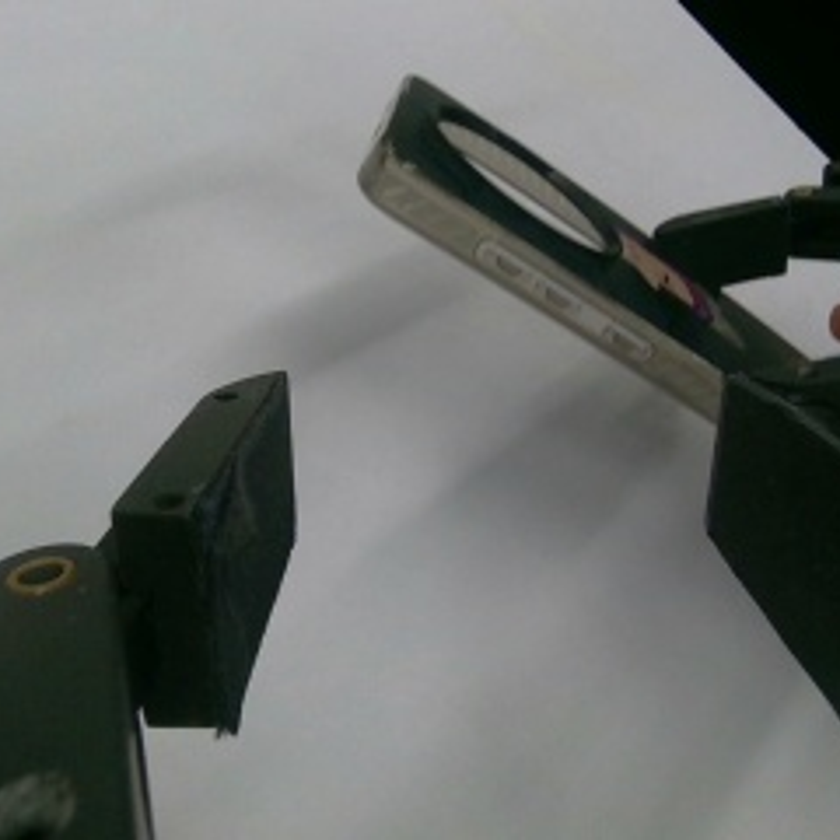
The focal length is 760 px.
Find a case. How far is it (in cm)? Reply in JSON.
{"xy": [526, 246], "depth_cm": 15.0}
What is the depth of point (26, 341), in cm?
19.5
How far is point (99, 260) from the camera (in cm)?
21.4
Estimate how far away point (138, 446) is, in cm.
19.5
